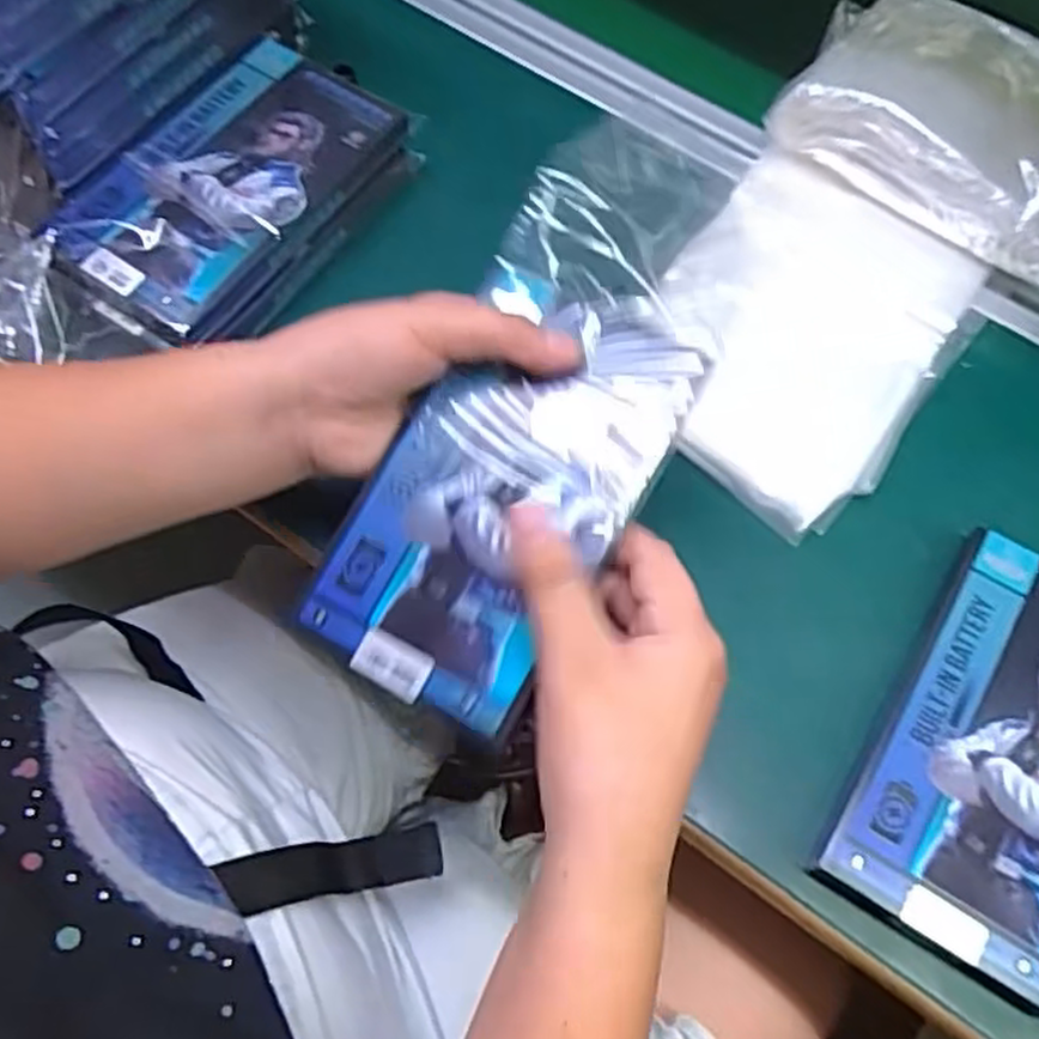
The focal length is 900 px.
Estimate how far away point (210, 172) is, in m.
0.434
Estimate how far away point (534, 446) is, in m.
0.332
